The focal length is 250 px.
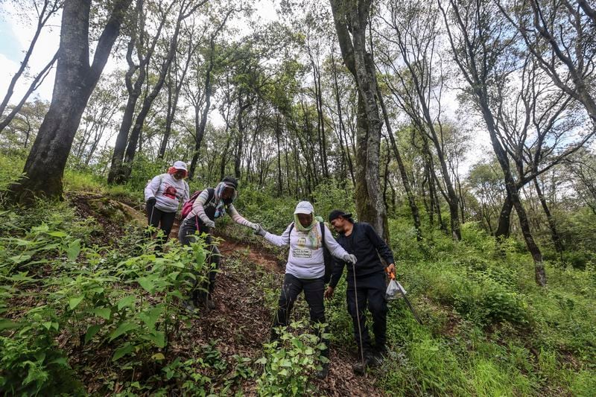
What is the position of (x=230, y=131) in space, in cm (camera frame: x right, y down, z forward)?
(-414, -412, 1539)

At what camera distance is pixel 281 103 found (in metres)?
19.0

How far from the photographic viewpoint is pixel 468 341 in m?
4.20

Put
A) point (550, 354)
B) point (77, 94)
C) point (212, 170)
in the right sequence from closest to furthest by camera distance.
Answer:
point (550, 354)
point (77, 94)
point (212, 170)

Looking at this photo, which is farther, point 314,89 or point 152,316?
point 314,89

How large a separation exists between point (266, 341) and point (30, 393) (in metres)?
2.40

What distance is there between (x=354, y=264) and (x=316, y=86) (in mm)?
17403

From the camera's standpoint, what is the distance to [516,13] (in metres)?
9.50

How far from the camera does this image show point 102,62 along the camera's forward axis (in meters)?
5.64

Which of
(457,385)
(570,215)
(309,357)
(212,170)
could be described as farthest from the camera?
(212,170)

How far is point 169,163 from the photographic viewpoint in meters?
11.3

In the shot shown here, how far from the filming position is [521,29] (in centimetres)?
896

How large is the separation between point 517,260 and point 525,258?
137 centimetres

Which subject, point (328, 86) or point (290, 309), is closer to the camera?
point (290, 309)

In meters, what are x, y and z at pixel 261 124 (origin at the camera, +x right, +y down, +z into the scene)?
(-3.41, -7.04, 23.69)

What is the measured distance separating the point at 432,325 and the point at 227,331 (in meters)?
3.50

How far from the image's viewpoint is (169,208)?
4.54 m

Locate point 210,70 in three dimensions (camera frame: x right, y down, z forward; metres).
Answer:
(-5.17, -7.57, 14.81)

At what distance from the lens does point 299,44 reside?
16.9 meters

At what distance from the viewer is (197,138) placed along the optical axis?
49.8ft

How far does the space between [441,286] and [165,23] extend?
1690 cm

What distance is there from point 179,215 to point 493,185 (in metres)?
36.8
